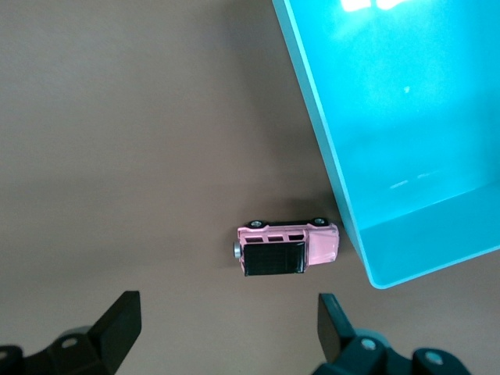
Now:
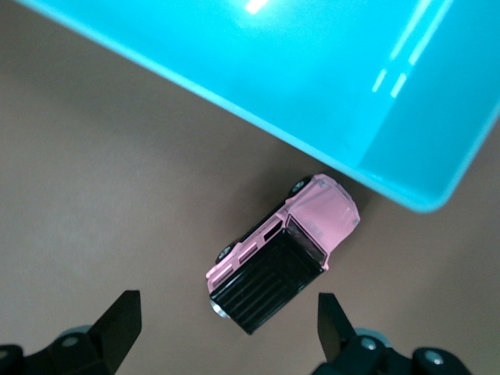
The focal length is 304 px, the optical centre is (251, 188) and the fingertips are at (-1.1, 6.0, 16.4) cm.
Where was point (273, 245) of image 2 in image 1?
[293, 246]
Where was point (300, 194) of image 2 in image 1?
[319, 228]
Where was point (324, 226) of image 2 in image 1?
[318, 252]
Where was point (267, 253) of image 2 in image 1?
[287, 247]
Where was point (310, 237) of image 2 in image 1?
[308, 252]
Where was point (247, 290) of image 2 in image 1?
[263, 255]
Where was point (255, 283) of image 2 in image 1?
[269, 255]
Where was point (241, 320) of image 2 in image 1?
[248, 266]
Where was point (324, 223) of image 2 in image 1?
[319, 250]
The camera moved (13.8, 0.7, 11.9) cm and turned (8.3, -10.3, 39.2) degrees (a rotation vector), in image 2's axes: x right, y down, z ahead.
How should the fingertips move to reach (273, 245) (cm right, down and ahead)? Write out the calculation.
Same point in image 1: (293, 246)
Lens distortion: small
With the camera's turn undone = (293, 246) rotated by (-8.3, 10.3, -39.2) degrees = (394, 231)
Shift in x = 394 - 273 = 121 px
Pixels from centre = 394 - 251 = 143 px
Depth = (focal length · move right - pixels from centre · move ahead) / shift = (304 · 13.8 - 143 · 11.9) / 121 = (4195.2 - 1701.7) / 121 = 2493.5 / 121 = 20.6 cm
Right of the camera = (x - centre x) · depth / focal length = (273 - 251) · 20.6 / 304 = 1.5 cm
Down from the camera = (y - centre y) · depth / focal length = (245 - 188) · 20.6 / 304 = 3.9 cm
From the fingertips = (right, down, depth) - fingertips = (1.5, 3.9, 20.6) - (-1.1, 6.0, 16.4) = (2.6, -2.1, 4.2) cm
Between the fingers? no
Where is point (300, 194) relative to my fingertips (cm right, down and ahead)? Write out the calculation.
Same point in image 1: (319, 228)
Lens distortion: small
With the camera's turn undone = (319, 228) rotated by (-8.3, 10.3, -39.2) degrees = (403, 198)
Shift in x = 403 - 300 = 103 px
Pixels from centre = 403 - 251 = 152 px
Depth = (focal length · move right - pixels from centre · move ahead) / shift = (304 · 13.8 - 152 · 11.9) / 103 = (4195.2 - 1808.8) / 103 = 2386.4 / 103 = 23.2 cm
Right of the camera = (x - centre x) · depth / focal length = (300 - 251) · 23.2 / 304 = 3.7 cm
Down from the camera = (y - centre y) · depth / focal length = (194 - 188) · 23.2 / 304 = 0.5 cm
From the fingertips = (right, down, depth) - fingertips = (3.7, 0.5, 23.2) - (-1.1, 6.0, 16.4) = (4.8, -5.5, 6.8) cm
Between the fingers? no
